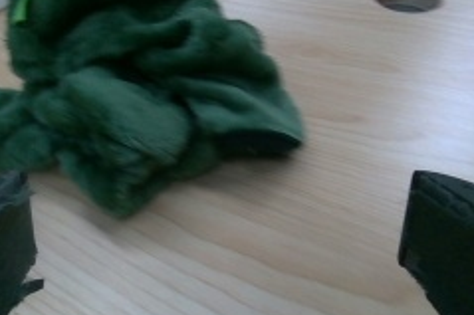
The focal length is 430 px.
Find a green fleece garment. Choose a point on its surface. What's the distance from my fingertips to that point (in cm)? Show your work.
Where the fingertips would meet: pixel (215, 191), depth ≈ 11.2 cm
Green fleece garment: pixel (151, 100), depth ≈ 20.0 cm
Ahead = object depth - fingertip depth = 20.0 - 11.2 = 8.8 cm
Right of the fingertips ≈ -2.3 cm
Down from the fingertips ≈ -3.7 cm
Total distance = √(ahead² + right² + down²) = √(8.8² + (-2.3)² + (-3.7)²) = 9.8 cm
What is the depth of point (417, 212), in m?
0.09
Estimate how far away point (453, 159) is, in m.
0.22
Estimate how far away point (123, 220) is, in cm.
21.3
